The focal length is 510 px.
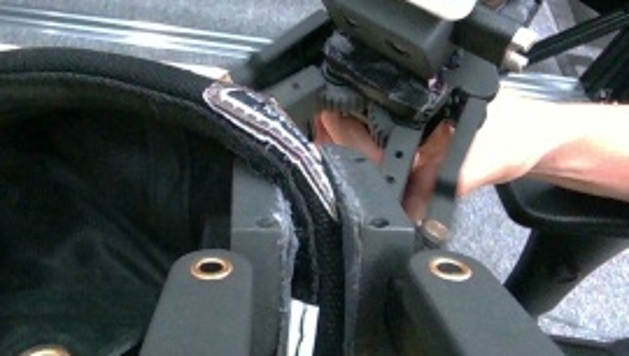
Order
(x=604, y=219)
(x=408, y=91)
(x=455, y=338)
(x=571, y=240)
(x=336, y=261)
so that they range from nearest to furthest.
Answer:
1. (x=455, y=338)
2. (x=336, y=261)
3. (x=408, y=91)
4. (x=604, y=219)
5. (x=571, y=240)

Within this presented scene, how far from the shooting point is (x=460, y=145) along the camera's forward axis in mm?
185

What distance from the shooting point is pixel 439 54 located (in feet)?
0.606

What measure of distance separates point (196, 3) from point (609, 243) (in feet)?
3.695

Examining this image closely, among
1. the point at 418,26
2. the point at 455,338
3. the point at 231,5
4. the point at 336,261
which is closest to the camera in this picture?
the point at 455,338

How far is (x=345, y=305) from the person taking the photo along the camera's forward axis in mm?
88

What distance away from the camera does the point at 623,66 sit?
132.7cm

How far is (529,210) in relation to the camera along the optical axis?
0.371 m

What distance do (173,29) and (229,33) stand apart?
0.464ft

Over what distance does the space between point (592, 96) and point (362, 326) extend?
5.025 ft

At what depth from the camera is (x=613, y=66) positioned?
4.393 feet

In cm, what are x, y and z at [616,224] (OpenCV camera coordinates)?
(20.4, 3.1, 37.3)

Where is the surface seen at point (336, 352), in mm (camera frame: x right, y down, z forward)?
(3, 30, 89)

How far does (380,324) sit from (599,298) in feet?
4.239

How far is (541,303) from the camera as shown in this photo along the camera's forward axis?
549 mm

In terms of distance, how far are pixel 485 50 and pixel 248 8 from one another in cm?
123.0

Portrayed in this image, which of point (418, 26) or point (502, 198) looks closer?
point (418, 26)

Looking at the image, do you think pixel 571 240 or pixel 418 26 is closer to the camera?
pixel 418 26

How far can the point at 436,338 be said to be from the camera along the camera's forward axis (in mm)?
67

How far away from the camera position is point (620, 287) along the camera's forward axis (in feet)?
4.028

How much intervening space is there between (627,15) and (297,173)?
1412 mm

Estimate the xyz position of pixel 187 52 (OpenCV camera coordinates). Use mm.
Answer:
(-311, -306, 1194)

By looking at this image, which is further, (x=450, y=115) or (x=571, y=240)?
(x=571, y=240)
